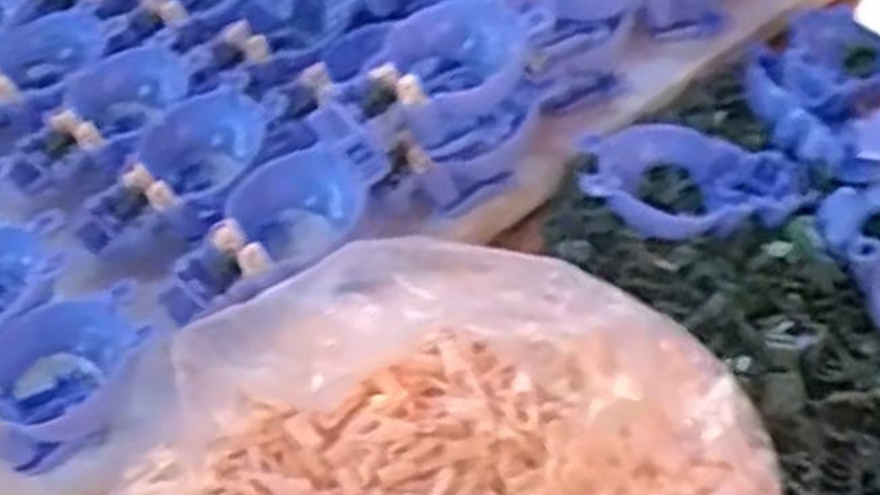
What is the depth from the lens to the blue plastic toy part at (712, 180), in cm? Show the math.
Edge pixels: (586, 150), (796, 211)
True span parallel to the image plane: about 9.6 cm
Span in pixels = sqrt((796 - 586)^2 + (211 - 150)^2) = 219 px
Focal length: about 1050 px
Distance from the camera = focal length * true span / span in pixels = 1050 * 9.6 / 219 = 46.0 cm
